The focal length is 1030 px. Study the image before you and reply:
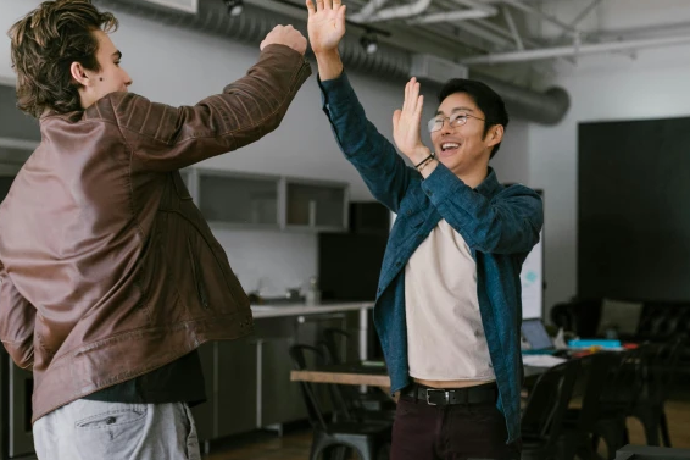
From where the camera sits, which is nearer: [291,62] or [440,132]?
[291,62]

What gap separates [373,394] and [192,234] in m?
4.25

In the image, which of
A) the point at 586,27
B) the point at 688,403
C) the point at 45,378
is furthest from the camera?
the point at 586,27

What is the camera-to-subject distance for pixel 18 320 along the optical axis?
77.9 inches

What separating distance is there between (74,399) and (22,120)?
4455mm

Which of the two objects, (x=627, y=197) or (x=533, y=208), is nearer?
(x=533, y=208)

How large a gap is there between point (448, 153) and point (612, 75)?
10445mm

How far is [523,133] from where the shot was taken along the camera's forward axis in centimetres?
1318

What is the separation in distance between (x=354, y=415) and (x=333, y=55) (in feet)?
11.2

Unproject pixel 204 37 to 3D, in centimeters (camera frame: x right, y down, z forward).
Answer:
(-109, -149, 792)

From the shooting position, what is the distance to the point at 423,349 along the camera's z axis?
2566mm

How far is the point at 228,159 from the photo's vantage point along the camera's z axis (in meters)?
8.23

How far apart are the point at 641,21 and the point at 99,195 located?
10.7 metres

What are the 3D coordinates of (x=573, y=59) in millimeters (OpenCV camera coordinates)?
(2589, -1936, 11784)

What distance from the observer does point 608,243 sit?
11956mm

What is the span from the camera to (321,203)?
870cm

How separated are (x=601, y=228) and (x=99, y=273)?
1082 cm

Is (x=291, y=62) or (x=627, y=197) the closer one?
(x=291, y=62)

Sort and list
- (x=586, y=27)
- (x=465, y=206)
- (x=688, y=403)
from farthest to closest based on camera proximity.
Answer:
(x=586, y=27) → (x=688, y=403) → (x=465, y=206)

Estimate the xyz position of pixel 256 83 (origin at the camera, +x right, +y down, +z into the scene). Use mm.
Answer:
(-158, -262, 1835)

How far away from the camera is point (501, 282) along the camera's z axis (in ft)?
8.35

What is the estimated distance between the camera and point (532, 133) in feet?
43.5

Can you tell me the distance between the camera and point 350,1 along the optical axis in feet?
29.8
